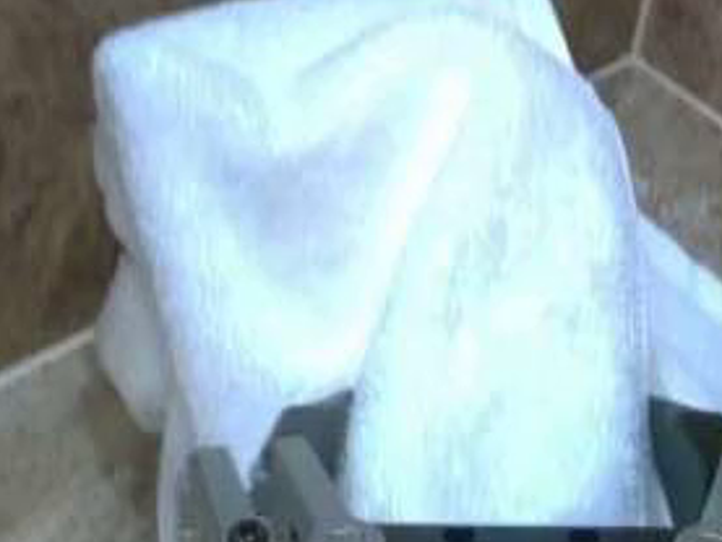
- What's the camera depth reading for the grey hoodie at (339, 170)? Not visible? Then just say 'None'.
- None
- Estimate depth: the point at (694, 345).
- About 31.8 centimetres
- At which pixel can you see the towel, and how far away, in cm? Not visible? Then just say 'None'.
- (475, 300), 20.4 centimetres
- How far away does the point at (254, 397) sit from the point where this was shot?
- About 20.7 centimetres
